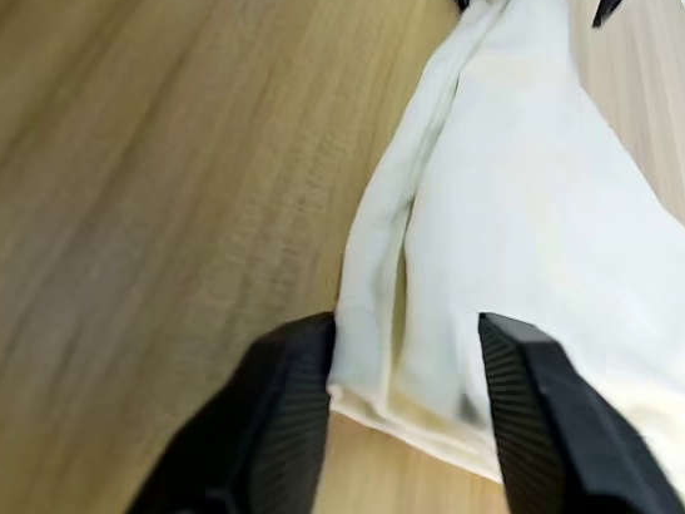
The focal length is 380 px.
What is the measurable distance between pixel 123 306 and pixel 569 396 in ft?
0.32

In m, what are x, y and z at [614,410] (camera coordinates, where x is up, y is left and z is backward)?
(-0.025, -0.045, -0.058)

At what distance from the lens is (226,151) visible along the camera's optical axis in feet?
0.40

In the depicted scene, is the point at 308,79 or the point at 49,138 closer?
the point at 49,138

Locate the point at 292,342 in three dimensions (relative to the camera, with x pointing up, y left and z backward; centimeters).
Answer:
(-1.7, 1.0, -7.4)

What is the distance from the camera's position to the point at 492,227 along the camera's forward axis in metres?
0.15

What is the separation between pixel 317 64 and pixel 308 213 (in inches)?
2.52

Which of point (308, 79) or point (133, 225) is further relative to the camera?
point (308, 79)

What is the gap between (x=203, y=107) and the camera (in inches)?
4.81

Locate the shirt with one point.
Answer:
[491,250]

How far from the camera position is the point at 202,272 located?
0.346ft

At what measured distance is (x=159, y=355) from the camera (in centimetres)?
9.6

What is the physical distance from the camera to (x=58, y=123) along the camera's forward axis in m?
0.10

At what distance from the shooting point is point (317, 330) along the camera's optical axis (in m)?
0.08

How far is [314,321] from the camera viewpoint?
84mm

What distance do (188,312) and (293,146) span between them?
0.215ft

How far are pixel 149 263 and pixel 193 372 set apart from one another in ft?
0.10
